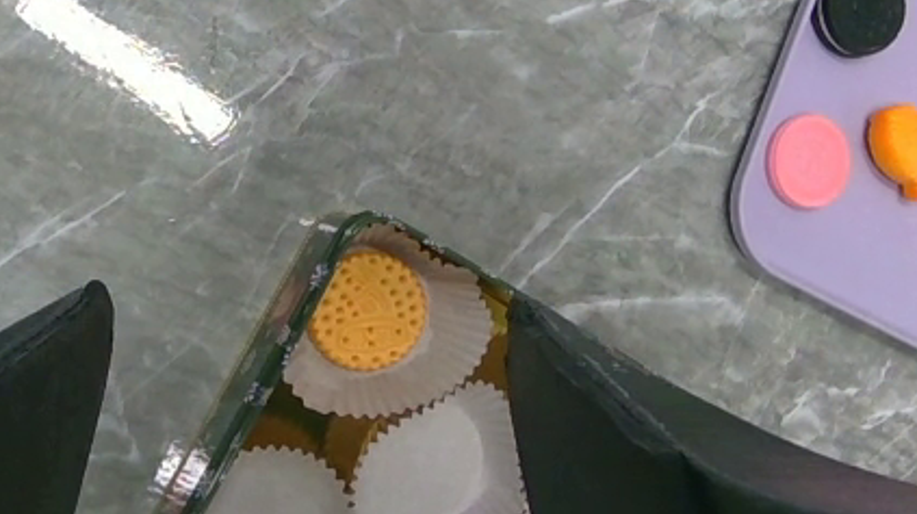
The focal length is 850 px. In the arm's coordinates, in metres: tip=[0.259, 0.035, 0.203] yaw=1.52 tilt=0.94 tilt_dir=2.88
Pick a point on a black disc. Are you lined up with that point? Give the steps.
Black disc: at (859, 9)
Spot straight below the gripper: (191, 266)
Gap right in the image ≈ 0.306 m
Gap up in the image ≈ 0.123 m
Image right, in the arm's axes = (cos(yaw), sin(yaw)) = (cos(1.52), sin(1.52)) = (0.051, 0.999)
Image up, in the arm's axes = (-sin(yaw), cos(yaw)) = (-0.999, 0.051)
Move = gap right * image right + gap up * image up = 0.306 * (0.051, 0.999) + 0.123 * (-0.999, 0.051) = (-0.107, 0.312) m
New position = tip + move = (0.259, 0.035) + (-0.107, 0.312) = (0.152, 0.347) m
Length of the move = sqrt((-0.107)^2 + 0.312^2) = 0.330 m
Lined up (within 0.02 m)? 0.330 >= 0.02, so no
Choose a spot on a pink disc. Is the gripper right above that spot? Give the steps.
Pink disc: at (809, 161)
Spot straight below the gripper: (191, 266)
Gap right in the image ≈ 0.286 m
Gap up in the image ≈ 0.051 m
Image right, in the arm's axes = (cos(yaw), sin(yaw)) = (cos(1.52), sin(1.52)) = (0.051, 0.999)
Image up, in the arm's axes = (-sin(yaw), cos(yaw)) = (-0.999, 0.051)
Move = gap right * image right + gap up * image up = 0.286 * (0.051, 0.999) + 0.051 * (-0.999, 0.051) = (-0.036, 0.288) m
New position = tip + move = (0.259, 0.035) + (-0.036, 0.288) = (0.223, 0.323) m
Length of the move = sqrt((-0.036)^2 + 0.288^2) = 0.290 m
Lined up (within 0.02 m)? 0.290 >= 0.02, so no
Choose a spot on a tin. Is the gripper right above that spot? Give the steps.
Tin: at (215, 467)
Spot straight below the gripper: (191, 266)
Gap right in the image ≈ 0.005 m
Gap up in the image ≈ -0.068 m
Image right, in the arm's axes = (cos(yaw), sin(yaw)) = (cos(1.52), sin(1.52)) = (0.051, 0.999)
Image up, in the arm's axes = (-sin(yaw), cos(yaw)) = (-0.999, 0.051)
Move = gap right * image right + gap up * image up = 0.005 * (0.051, 0.999) + (-0.068) * (-0.999, 0.051) = (0.068, 0.002) m
New position = tip + move = (0.259, 0.035) + (0.068, 0.002) = (0.327, 0.037) m
Length of the move = sqrt(0.068^2 + 0.002^2) = 0.068 m
Lined up (within 0.02 m)? 0.068 >= 0.02, so no
